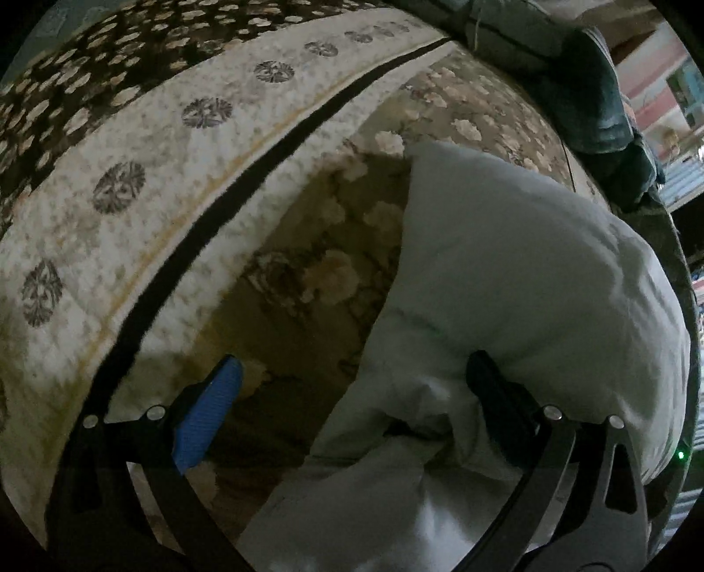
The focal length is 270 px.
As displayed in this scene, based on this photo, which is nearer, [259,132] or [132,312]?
[132,312]

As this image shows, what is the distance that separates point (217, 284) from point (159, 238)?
5.9 cm

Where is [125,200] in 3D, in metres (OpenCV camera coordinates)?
(-0.177, -0.065, 0.156)

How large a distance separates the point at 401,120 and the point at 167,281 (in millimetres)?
299

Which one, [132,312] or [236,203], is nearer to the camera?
[132,312]

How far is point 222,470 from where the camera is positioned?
5.08 inches

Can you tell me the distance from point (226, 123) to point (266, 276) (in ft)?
0.518

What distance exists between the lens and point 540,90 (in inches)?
21.75

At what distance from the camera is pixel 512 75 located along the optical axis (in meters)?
0.587

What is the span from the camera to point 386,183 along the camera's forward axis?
241mm

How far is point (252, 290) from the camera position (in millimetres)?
174

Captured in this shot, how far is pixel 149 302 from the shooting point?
14.6cm

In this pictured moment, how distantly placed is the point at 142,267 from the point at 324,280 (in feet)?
0.438

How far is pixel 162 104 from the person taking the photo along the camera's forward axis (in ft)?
0.613

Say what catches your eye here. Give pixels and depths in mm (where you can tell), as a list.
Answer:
- patterned bedspread [184, 185]: 177 mm
- white padded garment [519, 263]

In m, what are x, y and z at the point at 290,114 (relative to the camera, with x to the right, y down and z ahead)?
(-0.058, -0.168, 0.232)

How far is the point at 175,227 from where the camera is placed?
166mm
